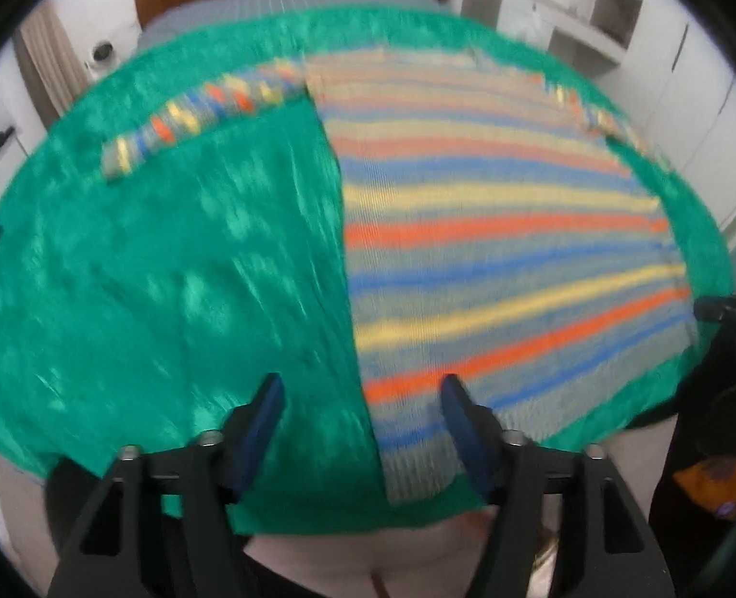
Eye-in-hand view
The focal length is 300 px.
<question>Does the gap between the lens and the spot at pixel <566, 238> exceed 10 centimeters?
(A) Yes (B) No</question>
<answer>A</answer>
<question>I want to know how far the spot at pixel <595, 366> is from the spot at pixel <184, 346>.
(A) 14.4 centimeters (B) 43.0 centimeters (C) 8.4 centimeters (D) 24.9 centimeters</question>
<answer>D</answer>
<question>Find the depth of the spot at pixel <595, 366>.
(A) 14.8 centimeters (B) 5.1 centimeters (C) 8.7 centimeters</question>
<answer>A</answer>
<question>Give me the depth of the spot at pixel <164, 398>.
(A) 12.5 centimeters (B) 6.2 centimeters (C) 24.9 centimeters (D) 3.1 centimeters</question>
<answer>A</answer>
<question>What is the depth value of the spot at pixel <359, 359>?
(A) 14.4 centimeters (B) 21.2 centimeters (C) 31.2 centimeters (D) 9.8 centimeters</question>
<answer>A</answer>
<question>Along the viewing direction, how far away is the spot at pixel <377, 266>?
(A) 27.3 centimeters (B) 16.7 centimeters (C) 44.8 centimeters (D) 73.5 centimeters</question>
<answer>B</answer>
<question>What's the length of the vector from the spot at pixel <164, 398> to the spot at pixel <478, 92>?
(A) 9.1 centimeters (B) 44.1 centimeters (C) 20.1 centimeters (D) 4.1 centimeters</question>
<answer>B</answer>
